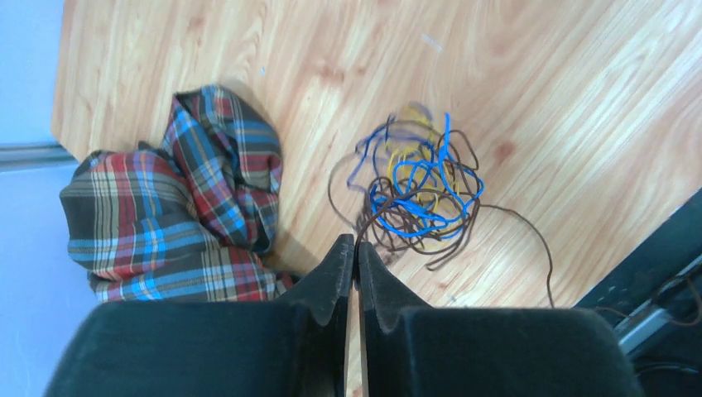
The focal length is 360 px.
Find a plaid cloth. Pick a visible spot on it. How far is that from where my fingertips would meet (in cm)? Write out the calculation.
Where the fingertips would meet: pixel (355, 246), depth ≈ 14.9 cm
Plaid cloth: pixel (171, 206), depth ≈ 32.4 cm
Forward = object depth - fingertip depth = 32.4 - 14.9 = 17.5 cm
Right of the fingertips ≈ -16.8 cm
Down from the fingertips ≈ -1.5 cm
Distance = √(forward² + right² + down²) = √(17.5² + (-16.8)² + (-1.5)²) = 24.3 cm
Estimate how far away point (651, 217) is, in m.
0.247
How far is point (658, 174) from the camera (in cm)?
24.0
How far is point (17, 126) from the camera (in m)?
0.531
